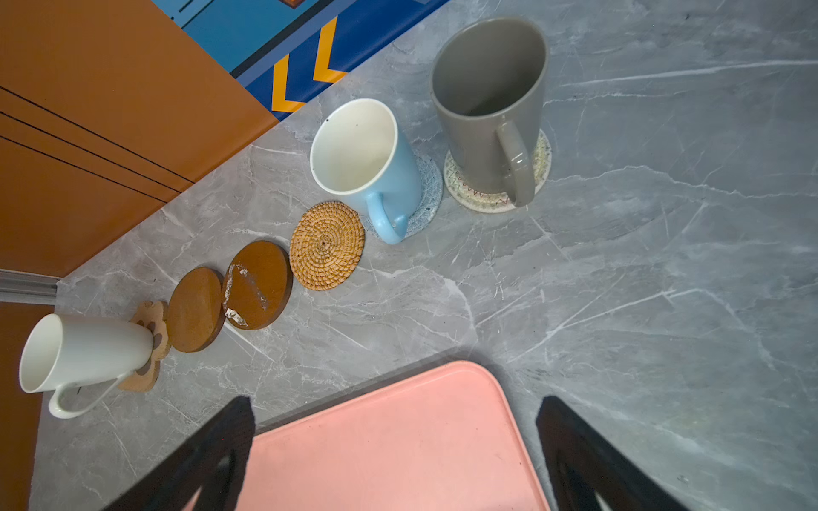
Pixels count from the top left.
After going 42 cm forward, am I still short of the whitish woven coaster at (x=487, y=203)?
No.

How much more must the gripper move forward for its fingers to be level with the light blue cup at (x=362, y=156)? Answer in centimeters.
23.3 cm.

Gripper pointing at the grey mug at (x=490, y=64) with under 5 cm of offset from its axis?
No.

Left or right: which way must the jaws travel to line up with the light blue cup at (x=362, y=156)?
Left.

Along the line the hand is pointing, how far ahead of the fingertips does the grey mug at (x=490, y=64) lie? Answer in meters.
0.203 m.

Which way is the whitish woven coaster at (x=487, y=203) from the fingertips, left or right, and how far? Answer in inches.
Right by 3.6 in.

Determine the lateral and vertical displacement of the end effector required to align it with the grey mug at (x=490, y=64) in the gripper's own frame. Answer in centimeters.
Right by 7.6 cm, then up by 10.6 cm.

